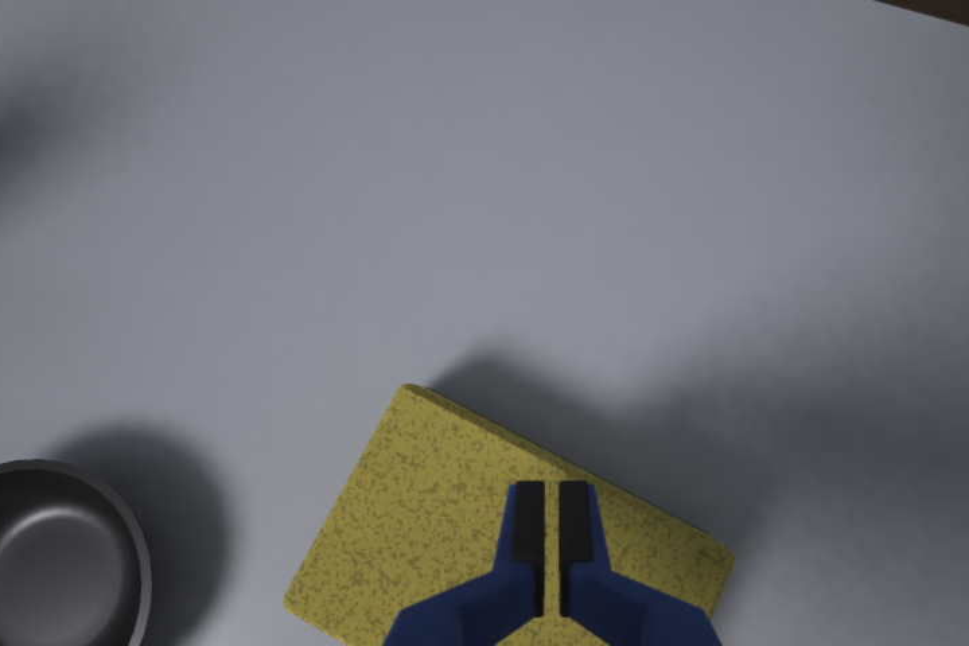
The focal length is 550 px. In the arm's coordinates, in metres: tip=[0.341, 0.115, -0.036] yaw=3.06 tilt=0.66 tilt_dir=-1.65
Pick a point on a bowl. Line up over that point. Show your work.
Bowl: at (61, 559)
Going straight down, the gripper lands at: (551, 498)
Error right in the picture: about -0.158 m
Error up in the picture: about -0.021 m
Picture right, in the arm's axes = (cos(yaw), sin(yaw)) = (cos(3.06), sin(3.06)) = (-0.997, 0.082)
Picture up, in the arm's axes = (-sin(yaw), cos(yaw)) = (-0.082, -0.997)
Move = error right * picture right + error up * picture up = -0.158 * (-0.997, 0.082) + (-0.021) * (-0.082, -0.997) = (0.159, 0.008) m
Goal = tip + move = (0.341, 0.115) + (0.159, 0.008) = (0.500, 0.123) m
Length of the move = sqrt(0.159^2 + 0.008^2) = 0.159 m
Lined up before moving (within 0.02 m)? 0.159 >= 0.02, so no
